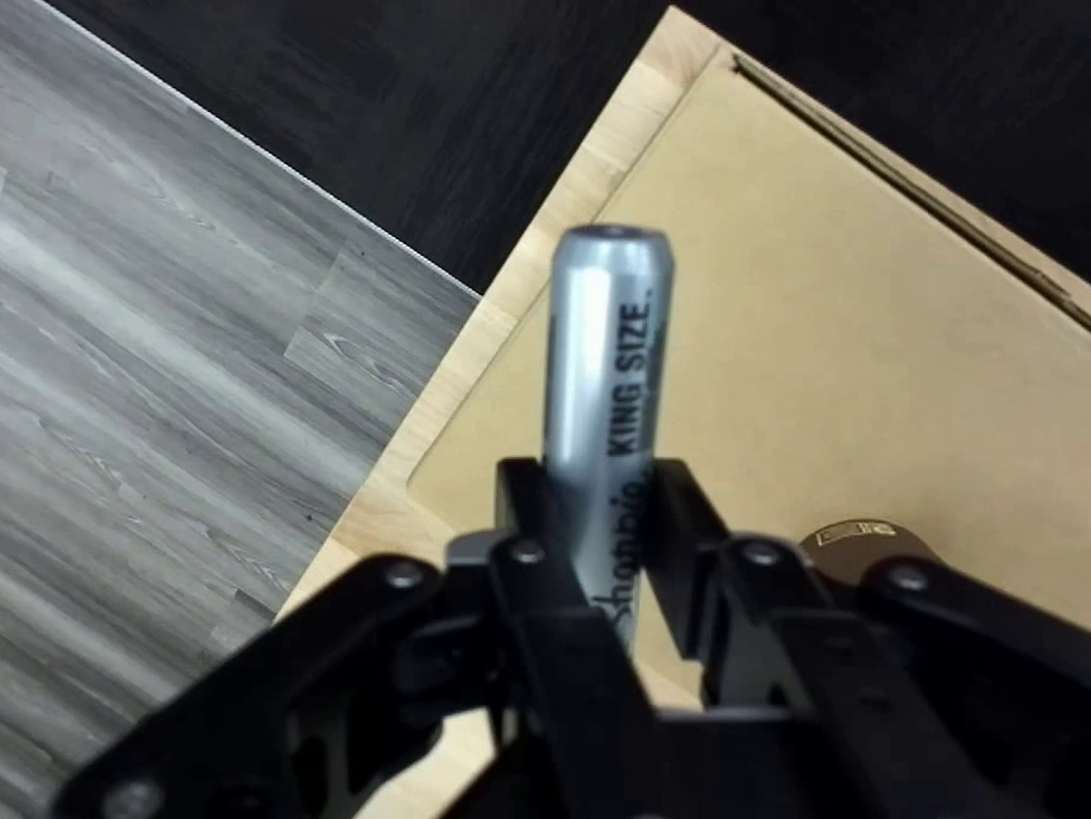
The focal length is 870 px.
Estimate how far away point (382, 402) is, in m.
1.39
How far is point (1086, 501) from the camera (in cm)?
31.9
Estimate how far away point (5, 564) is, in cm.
169.3
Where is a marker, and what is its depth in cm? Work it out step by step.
Pixel: (609, 277)
Opposite edges: (544, 428), (653, 439)
Apparent span = sqrt((653 - 544)^2 + (439 - 428)^2) = 110 px
True span ≈ 1.9 cm
Distance from the camera = focal length * true span / apparent span = 870 * 1.9 / 110 = 15.0 cm
